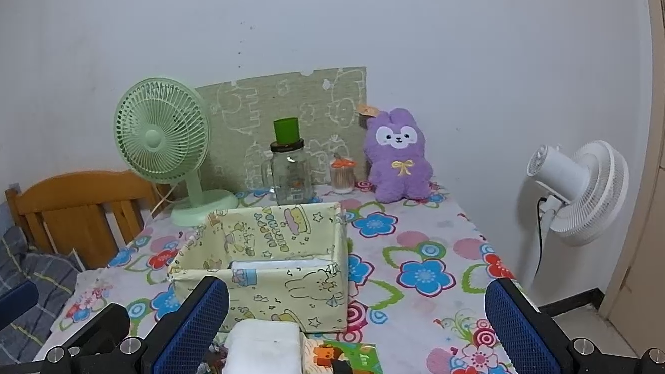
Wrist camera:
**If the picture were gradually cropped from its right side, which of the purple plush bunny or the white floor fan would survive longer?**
the purple plush bunny

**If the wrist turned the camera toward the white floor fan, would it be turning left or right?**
right

